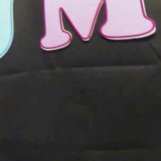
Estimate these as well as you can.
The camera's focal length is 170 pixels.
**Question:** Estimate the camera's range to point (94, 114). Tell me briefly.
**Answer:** Approximately 22.6 inches.

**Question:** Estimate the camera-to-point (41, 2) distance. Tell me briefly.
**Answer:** Looks like 21.1 inches.

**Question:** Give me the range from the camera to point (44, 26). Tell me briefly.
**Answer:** It's about 21.8 inches away.

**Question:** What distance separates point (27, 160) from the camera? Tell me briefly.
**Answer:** Roughly 31.1 inches from the viewpoint.

